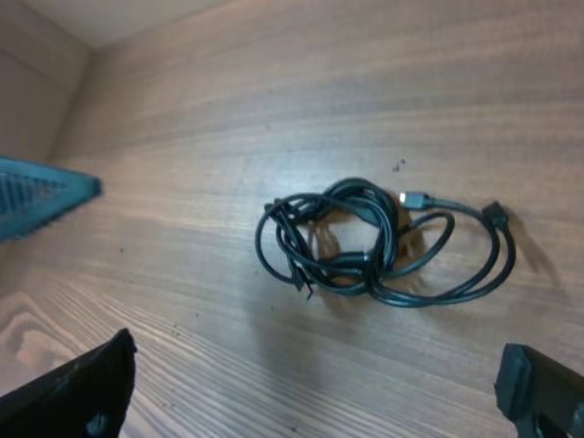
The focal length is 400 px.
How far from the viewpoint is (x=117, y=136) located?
0.741m

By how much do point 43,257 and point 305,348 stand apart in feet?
2.032

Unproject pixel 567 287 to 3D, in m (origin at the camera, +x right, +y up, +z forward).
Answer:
(0.192, -0.048, 0.259)

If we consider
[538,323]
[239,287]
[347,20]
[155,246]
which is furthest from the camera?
[155,246]

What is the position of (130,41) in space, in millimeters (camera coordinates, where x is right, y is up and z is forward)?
(-335, 370, 846)

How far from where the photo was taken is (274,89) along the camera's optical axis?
51.7 centimetres

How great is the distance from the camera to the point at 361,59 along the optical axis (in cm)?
44.2

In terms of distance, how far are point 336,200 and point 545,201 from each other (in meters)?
0.174

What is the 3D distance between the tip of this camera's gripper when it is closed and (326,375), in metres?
0.276

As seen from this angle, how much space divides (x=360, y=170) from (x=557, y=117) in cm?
17.6

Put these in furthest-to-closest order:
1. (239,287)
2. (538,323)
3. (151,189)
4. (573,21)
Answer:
1. (151,189)
2. (239,287)
3. (573,21)
4. (538,323)

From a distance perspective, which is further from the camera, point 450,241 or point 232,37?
point 232,37

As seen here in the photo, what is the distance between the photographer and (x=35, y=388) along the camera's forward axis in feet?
0.231

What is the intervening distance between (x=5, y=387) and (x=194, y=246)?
46.6 cm

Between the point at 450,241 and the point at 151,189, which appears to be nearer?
the point at 450,241

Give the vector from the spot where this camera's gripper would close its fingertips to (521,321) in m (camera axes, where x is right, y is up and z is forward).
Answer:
(0.158, -0.039, 0.176)

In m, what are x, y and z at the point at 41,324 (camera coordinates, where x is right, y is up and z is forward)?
(-0.415, -0.176, 0.687)

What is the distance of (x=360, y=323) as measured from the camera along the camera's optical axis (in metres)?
0.345

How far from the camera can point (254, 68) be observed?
0.557m

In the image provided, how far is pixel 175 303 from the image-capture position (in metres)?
0.500

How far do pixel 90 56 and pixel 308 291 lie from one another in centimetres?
86.4

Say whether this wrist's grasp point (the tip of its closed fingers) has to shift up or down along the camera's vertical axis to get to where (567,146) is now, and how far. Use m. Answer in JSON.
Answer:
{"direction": "up", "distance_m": 0.090}

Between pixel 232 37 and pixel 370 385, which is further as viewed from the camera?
pixel 232 37

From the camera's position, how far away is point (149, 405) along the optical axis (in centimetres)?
47.3

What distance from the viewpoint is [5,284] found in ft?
2.718

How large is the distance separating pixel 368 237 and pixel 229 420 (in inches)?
9.01

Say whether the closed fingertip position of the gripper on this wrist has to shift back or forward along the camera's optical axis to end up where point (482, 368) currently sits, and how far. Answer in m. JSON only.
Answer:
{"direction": "forward", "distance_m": 0.182}
